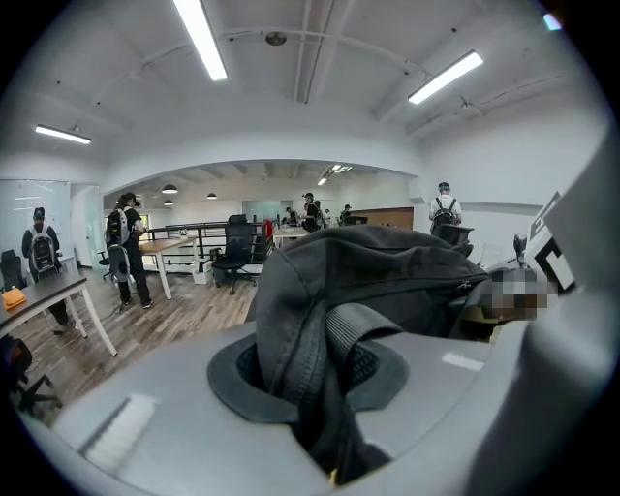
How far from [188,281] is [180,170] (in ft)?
7.210

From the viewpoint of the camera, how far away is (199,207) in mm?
4831

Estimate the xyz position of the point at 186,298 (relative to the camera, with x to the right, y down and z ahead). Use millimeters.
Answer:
(-1762, 780, 1721)

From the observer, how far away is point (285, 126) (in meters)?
2.296

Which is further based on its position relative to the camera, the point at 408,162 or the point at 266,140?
the point at 408,162

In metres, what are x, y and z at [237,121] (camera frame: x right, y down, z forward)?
(-1.310, -2.368, 2.131)

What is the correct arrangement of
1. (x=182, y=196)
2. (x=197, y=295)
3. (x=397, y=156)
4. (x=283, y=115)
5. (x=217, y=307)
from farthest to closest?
(x=182, y=196)
(x=397, y=156)
(x=283, y=115)
(x=197, y=295)
(x=217, y=307)

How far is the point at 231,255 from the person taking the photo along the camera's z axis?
91.11 inches

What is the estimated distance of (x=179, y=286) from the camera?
80.40 inches

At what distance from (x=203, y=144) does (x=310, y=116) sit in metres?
2.128

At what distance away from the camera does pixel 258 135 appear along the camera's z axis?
2253mm

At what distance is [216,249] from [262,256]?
3.137 ft

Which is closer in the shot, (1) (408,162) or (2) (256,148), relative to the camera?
(2) (256,148)

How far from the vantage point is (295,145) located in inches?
94.14

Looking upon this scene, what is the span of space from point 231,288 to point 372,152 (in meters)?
3.739

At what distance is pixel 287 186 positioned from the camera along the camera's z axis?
5.214m

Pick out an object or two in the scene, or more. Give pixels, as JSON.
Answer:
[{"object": "ribbed band", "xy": [348, 324]}]

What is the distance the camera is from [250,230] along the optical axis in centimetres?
234.6
